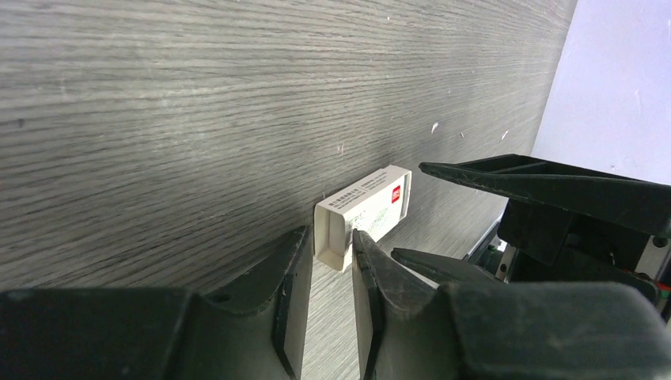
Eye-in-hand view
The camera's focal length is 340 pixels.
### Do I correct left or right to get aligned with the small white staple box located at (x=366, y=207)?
right

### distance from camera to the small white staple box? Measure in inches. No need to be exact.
about 6 inches

